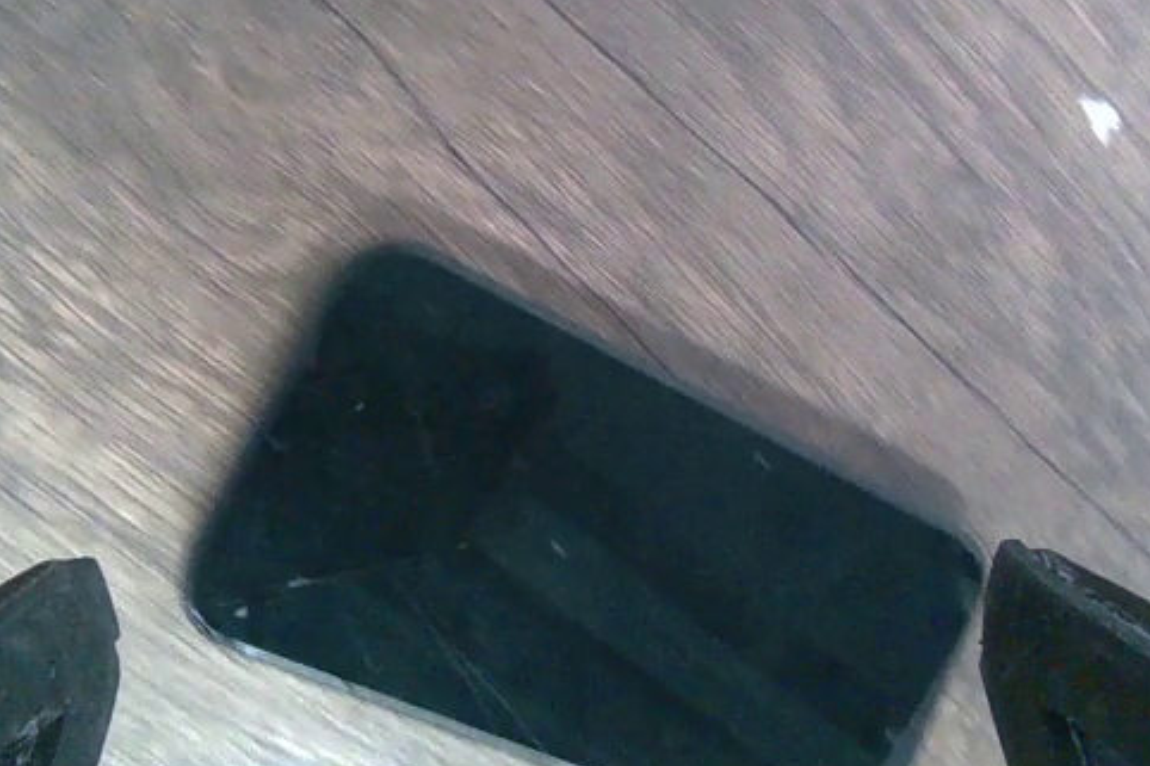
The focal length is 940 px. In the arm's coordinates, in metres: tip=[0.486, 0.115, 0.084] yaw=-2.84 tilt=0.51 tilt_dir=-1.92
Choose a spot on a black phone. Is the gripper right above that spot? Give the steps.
Black phone: pixel (480, 523)
Going straight down, the gripper lands at: (421, 463)
Error right in the image ≈ 0.010 m
Error up in the image ≈ -0.012 m
Image right, in the arm's axes = (cos(yaw), sin(yaw)) = (cos(-2.84), sin(-2.84)) = (-0.955, -0.297)
Image up, in the arm's axes = (-sin(yaw), cos(yaw)) = (0.297, -0.955)
Move = error right × image right + error up × image up = 0.010 × (-0.955, -0.297) + (-0.012) × (0.297, -0.955) = (-0.013, 0.008) m
Target = tip + move = (0.486, 0.115) + (-0.013, 0.008) = (0.473, 0.123) m
Distance to move = √((-0.013)² + 0.008²) = 0.015 m
Lined up (within 0.02 m)? 0.015 < 0.02, so yes
